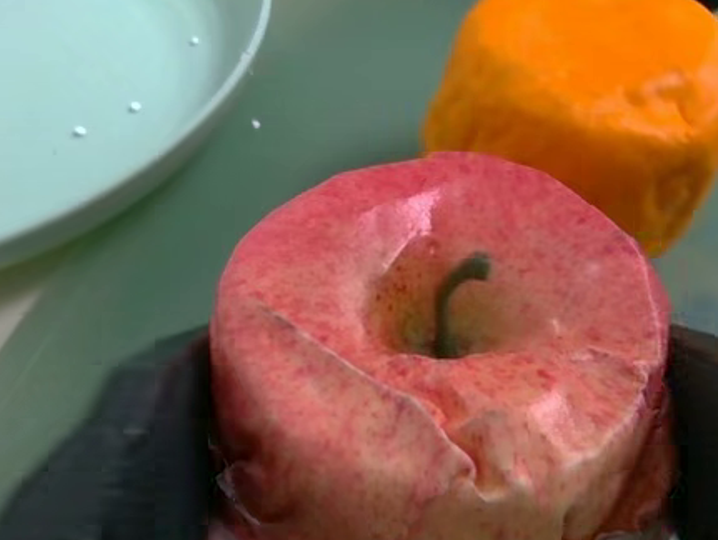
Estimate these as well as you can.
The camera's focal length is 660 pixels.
**Question:** Estimate the extra distance from the camera to the point at (137, 119) compared with the point at (30, 239). Measure in mm.
**Answer:** Around 37mm deeper.

**Question:** What depth would a depth sensor at the camera report for the point at (92, 427)? Measure in mm.
**Answer:** That's 68mm.

**Question:** what is distance of the point at (17, 194) to the camera
Measure in mm.
**Answer:** The point at (17, 194) sits about 168mm away.

**Question:** How much distance lies between the point at (470, 380) and the point at (17, 194), point to point? Measure in mm.
**Answer:** Around 140mm.

**Question:** Tell me the distance between the camera and the point at (443, 400). Measure in mm.
**Answer:** About 72mm.

